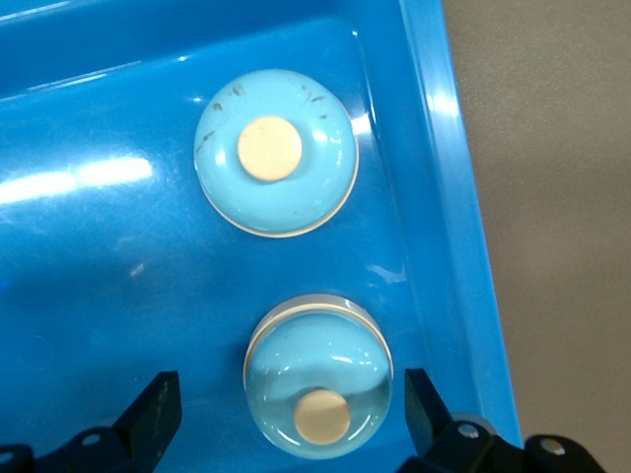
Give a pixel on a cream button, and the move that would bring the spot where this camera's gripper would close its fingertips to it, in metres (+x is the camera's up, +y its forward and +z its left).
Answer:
(322, 418), offset (-0.004, -0.029, -0.013)

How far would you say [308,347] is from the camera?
0.465ft

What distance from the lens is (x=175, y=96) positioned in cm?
15.8

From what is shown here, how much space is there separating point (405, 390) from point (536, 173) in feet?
0.358

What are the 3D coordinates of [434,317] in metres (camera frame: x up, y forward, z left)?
(-0.033, 0.160, -0.049)

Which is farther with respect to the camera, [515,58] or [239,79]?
[515,58]

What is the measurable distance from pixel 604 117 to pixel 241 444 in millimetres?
221

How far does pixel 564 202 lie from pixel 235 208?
14.3 centimetres

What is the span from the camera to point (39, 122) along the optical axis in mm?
158

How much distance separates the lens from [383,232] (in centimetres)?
16.6

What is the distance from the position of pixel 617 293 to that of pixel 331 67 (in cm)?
16.5

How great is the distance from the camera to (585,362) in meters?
0.179

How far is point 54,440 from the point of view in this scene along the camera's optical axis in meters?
0.178

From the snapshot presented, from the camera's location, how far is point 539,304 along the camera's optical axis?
0.175 m

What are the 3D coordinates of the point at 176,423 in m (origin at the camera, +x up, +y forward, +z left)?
(-0.071, 0.146, 0.054)

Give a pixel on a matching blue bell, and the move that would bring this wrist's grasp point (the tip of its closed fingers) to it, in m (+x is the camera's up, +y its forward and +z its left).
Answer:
[276, 152], offset (0.087, -0.042, 0.002)

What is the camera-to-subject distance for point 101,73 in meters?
0.155

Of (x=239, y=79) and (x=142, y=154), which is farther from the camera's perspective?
(x=142, y=154)

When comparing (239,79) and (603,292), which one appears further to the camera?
(603,292)
